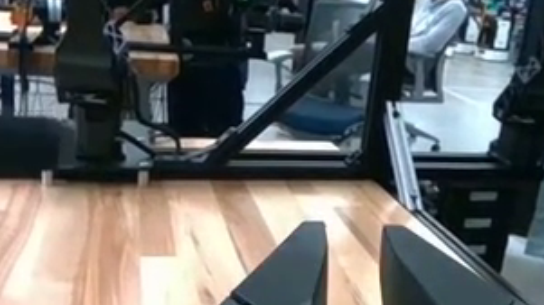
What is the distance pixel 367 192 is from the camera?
75.2cm

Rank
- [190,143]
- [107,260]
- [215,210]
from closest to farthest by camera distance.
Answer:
[107,260] → [215,210] → [190,143]

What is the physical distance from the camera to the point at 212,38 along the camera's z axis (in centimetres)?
198.6

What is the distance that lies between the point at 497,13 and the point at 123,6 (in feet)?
10.513

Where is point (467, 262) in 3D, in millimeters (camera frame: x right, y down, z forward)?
(196, 111, 576)

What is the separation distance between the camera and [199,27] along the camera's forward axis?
197.0 cm

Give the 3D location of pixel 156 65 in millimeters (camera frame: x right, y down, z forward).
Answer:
(-349, -265, 1815)

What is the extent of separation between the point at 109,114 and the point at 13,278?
0.269 metres

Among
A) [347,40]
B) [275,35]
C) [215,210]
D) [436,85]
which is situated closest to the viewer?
[215,210]

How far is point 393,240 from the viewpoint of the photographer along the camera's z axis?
97 millimetres

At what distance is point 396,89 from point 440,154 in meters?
0.165

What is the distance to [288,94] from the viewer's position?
74.4 cm

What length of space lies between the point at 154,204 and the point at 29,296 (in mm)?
211

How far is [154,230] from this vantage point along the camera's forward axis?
1.943 ft

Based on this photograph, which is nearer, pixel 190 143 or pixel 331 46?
pixel 331 46

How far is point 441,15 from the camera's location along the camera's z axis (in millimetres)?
3484

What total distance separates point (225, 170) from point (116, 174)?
0.437 feet

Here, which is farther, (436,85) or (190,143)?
(436,85)

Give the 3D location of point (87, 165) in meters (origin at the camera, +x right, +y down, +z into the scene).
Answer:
(-0.217, 0.015, 0.710)

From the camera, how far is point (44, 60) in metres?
1.700

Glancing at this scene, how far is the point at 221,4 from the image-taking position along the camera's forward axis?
195.6 cm

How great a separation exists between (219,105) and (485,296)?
204.4 centimetres

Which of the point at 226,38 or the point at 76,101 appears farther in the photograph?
the point at 226,38
